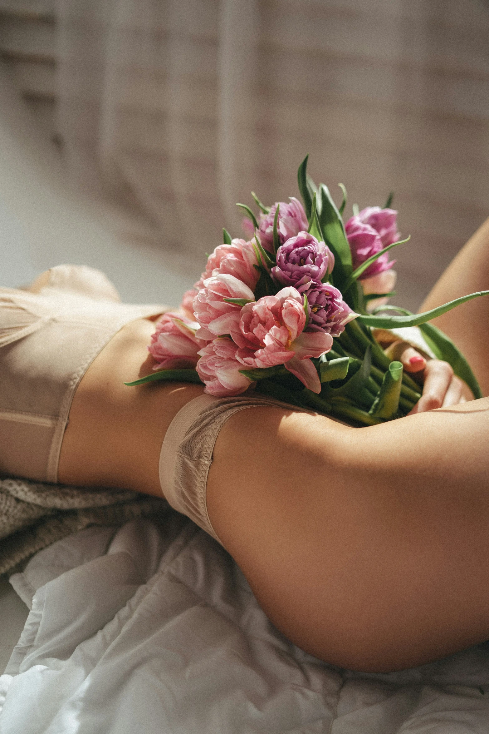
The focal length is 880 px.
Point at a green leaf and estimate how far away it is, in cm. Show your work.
Location: (335, 238)
Edge pixels: (323, 183), (344, 296)
Span in the image = √((344 - 323)² + (296 - 183)²) = 115 px
Actual span ≈ 12.9 cm
Depth = focal length × actual span / span in the image = 880 × 12.9 / 115 = 98.7 cm
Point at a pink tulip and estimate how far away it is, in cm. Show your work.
Location: (280, 337)
Edge pixels: (242, 307), (320, 384)
Span in the image = √((320 - 242)² + (384 - 307)²) = 110 px
Actual span ≈ 10.8 cm
Depth = focal length × actual span / span in the image = 880 × 10.8 / 110 = 86.4 cm
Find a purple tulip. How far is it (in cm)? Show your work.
Location: (302, 261)
Edge pixels: (273, 276), (329, 249)
Span in the image = √((329 - 273)² + (276 - 249)²) = 62 px
Actual span ≈ 6.3 cm
Depth = focal length × actual span / span in the image = 880 × 6.3 / 62 = 89.4 cm
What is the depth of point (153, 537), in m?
1.100
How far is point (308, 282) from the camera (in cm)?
87.4
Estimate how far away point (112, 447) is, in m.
1.023
